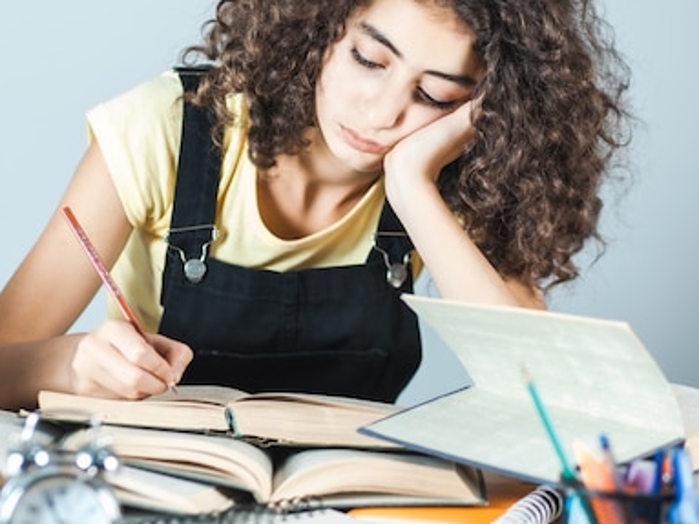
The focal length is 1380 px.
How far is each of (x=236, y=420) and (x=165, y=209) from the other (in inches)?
31.6

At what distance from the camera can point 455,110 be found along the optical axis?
6.48 ft

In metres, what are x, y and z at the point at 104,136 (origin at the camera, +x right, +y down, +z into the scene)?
(-0.35, -0.18, 1.95)

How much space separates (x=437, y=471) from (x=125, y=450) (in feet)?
0.93

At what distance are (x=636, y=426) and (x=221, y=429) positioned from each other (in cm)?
37

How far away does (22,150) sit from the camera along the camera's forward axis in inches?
113

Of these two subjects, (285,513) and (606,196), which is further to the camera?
(606,196)

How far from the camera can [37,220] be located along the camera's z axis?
9.43ft

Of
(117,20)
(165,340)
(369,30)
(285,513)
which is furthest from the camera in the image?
(117,20)

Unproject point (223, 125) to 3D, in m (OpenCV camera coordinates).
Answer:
(-0.18, -0.20, 2.01)

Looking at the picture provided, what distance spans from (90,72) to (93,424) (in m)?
1.94

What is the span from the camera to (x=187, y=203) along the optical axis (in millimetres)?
1994

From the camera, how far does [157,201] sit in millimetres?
1995

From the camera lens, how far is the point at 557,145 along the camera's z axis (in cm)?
205

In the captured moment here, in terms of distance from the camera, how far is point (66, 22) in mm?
2845

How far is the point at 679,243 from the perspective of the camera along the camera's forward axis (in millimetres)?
2981

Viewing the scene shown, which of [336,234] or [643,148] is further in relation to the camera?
[643,148]

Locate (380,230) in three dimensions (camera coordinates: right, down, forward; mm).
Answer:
(47, -48, 2129)

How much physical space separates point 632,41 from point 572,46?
38.6 inches

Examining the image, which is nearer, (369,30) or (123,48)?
(369,30)

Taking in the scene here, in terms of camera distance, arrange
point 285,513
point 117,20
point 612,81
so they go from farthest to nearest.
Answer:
point 117,20
point 612,81
point 285,513

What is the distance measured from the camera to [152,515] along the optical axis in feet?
3.65

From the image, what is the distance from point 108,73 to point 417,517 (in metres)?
1.87
